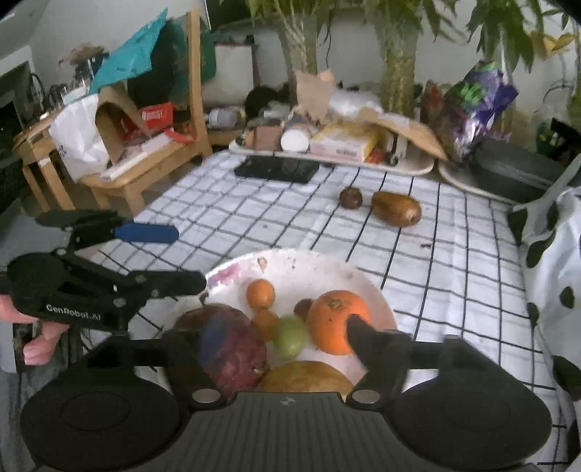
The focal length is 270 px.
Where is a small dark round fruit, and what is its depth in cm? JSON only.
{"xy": [350, 198], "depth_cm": 36.0}
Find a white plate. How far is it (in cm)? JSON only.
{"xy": [301, 265], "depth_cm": 27.4}
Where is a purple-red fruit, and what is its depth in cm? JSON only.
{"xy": [232, 348], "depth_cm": 16.4}
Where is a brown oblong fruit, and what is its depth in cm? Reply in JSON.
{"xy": [397, 208], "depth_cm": 31.1}
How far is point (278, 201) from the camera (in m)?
0.40
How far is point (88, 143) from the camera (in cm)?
63.9
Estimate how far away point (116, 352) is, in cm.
7.0
